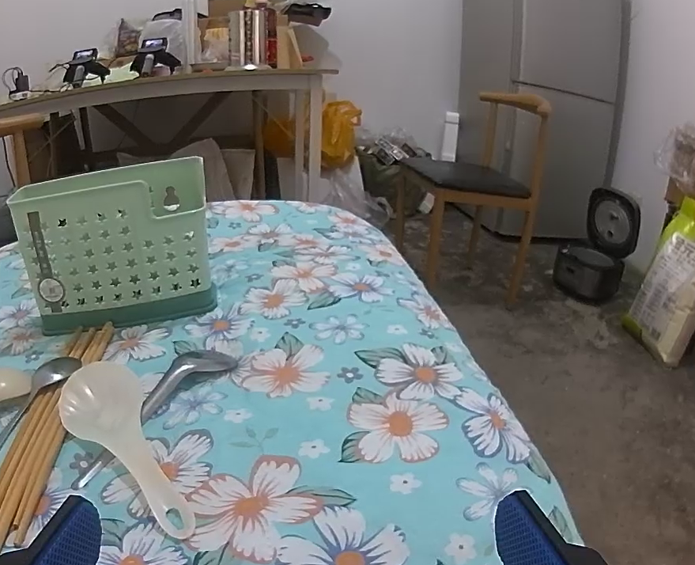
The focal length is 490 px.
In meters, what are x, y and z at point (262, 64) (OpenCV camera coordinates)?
(-0.199, -0.557, 1.130)

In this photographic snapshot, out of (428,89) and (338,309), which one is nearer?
(338,309)

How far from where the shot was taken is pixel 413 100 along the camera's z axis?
241.6 centimetres

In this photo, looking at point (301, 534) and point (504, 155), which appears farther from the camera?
point (504, 155)

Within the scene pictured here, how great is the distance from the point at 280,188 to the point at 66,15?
1495 mm

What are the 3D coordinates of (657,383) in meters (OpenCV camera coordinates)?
(0.945, 0.257, 1.233)

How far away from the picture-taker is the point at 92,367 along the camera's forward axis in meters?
0.32

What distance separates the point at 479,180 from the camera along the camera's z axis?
57.00 inches

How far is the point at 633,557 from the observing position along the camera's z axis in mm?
715

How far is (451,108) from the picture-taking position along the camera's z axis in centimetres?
246.2

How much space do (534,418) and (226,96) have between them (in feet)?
5.60

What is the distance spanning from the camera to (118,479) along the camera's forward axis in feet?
0.82

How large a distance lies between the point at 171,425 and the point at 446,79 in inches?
98.42

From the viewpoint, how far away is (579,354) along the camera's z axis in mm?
1346

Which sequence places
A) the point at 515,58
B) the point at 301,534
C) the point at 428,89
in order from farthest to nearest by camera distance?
the point at 428,89 → the point at 515,58 → the point at 301,534

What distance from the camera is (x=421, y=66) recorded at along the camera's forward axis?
92.54 inches

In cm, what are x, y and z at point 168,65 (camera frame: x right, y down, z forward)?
(-57.2, -75.6, 145.1)

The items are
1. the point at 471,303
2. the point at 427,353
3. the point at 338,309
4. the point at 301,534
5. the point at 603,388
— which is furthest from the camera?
the point at 471,303

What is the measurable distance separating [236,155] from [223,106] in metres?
0.42

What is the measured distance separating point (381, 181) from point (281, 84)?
1064 millimetres

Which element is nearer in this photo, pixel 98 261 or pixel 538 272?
pixel 98 261

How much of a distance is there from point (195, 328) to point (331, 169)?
67.26 inches

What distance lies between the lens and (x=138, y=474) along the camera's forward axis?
24.3 cm
